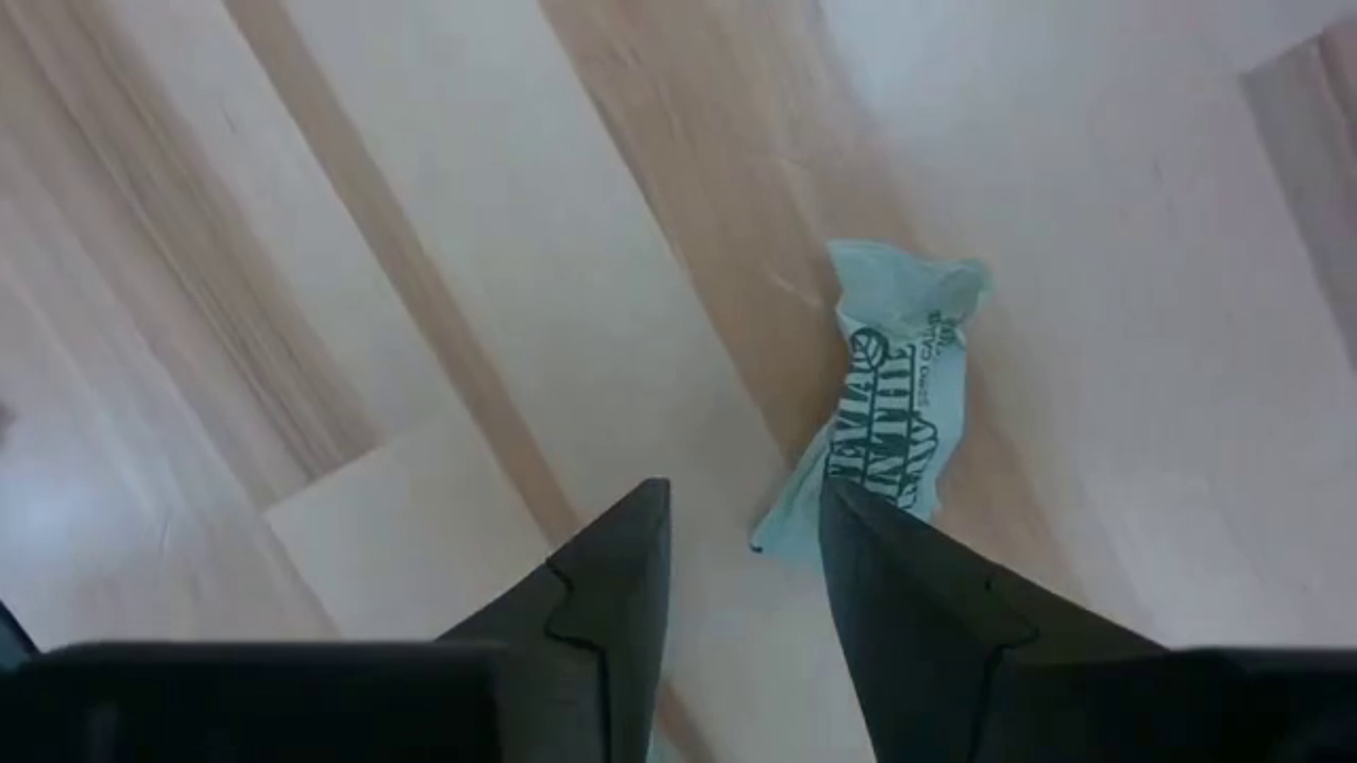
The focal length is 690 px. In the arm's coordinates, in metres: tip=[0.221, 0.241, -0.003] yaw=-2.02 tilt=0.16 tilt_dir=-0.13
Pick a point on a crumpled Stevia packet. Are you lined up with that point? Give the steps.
Crumpled Stevia packet: pixel (887, 416)
Where the gripper would land: (744, 478)
Error right in the image ≈ 0.023 m
Error up in the image ≈ 0.012 m
Image right, in the arm's axes = (cos(yaw), sin(yaw)) = (cos(-2.02), sin(-2.02)) = (-0.434, -0.901)
Image up, in the arm's axes = (-sin(yaw), cos(yaw)) = (0.901, -0.434)
Move = error right × image right + error up × image up = 0.023 × (-0.434, -0.901) + 0.012 × (0.901, -0.434) = (0.001, -0.026) m
New position = tip + move = (0.221, 0.241) + (0.001, -0.026) = (0.222, 0.215) m
Length of the move = √(0.001² + (-0.026)²) = 0.026 m
Lined up (within 0.02 m)? 0.026 ≥ 0.02, so no
